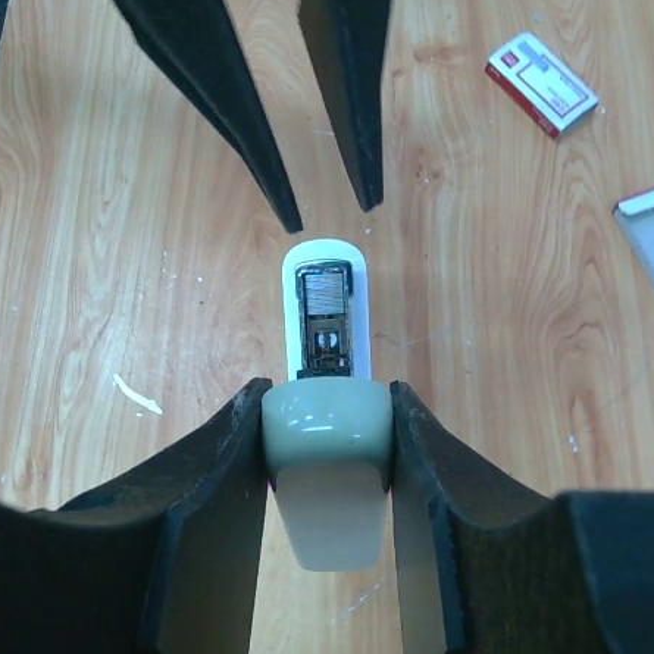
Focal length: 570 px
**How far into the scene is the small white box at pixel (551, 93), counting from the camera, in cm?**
Approx. 36.6 cm

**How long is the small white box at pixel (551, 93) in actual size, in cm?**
Approx. 7.0 cm

